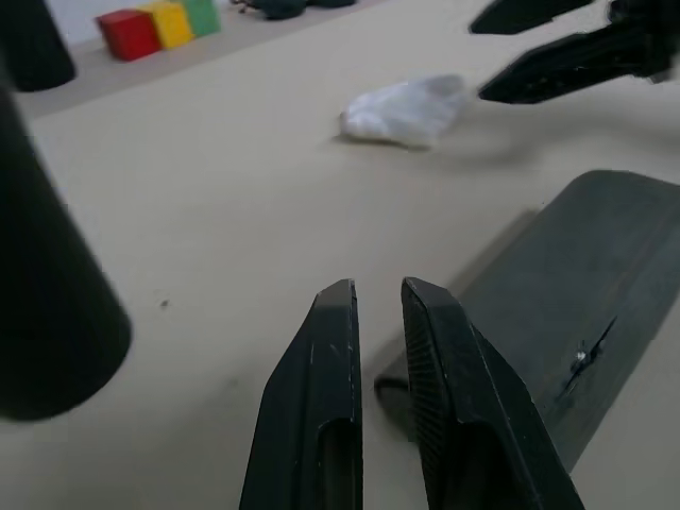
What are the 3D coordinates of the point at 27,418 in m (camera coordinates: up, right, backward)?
(-0.062, -0.121, -0.160)

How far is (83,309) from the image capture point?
15.5 cm

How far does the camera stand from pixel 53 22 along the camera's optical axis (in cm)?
40.5

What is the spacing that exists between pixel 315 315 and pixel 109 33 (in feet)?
1.654

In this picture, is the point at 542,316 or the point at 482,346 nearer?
the point at 482,346

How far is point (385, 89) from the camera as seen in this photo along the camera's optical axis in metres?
0.317

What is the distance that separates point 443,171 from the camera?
25.7cm

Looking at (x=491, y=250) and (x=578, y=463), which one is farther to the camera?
(x=491, y=250)

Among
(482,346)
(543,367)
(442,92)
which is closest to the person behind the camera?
(482,346)

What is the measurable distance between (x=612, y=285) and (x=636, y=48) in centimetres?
14.6

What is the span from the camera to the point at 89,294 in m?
0.157

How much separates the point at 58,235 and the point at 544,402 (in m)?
0.160

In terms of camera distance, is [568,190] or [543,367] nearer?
[543,367]

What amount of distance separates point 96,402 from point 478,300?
6.02 inches

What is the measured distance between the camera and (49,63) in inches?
16.20

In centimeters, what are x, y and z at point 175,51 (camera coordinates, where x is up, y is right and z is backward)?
(23.6, -18.9, -47.6)

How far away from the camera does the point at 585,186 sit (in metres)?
0.188

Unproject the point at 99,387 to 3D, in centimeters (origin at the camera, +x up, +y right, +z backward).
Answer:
(-5.3, -9.8, -17.0)

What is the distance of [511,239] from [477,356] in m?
0.156

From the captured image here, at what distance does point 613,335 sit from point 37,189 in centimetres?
18.6

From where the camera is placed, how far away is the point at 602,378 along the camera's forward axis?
126 millimetres

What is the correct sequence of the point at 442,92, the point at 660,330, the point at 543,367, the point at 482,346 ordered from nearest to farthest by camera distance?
the point at 482,346 → the point at 543,367 → the point at 660,330 → the point at 442,92

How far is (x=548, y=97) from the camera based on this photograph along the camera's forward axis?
240 mm
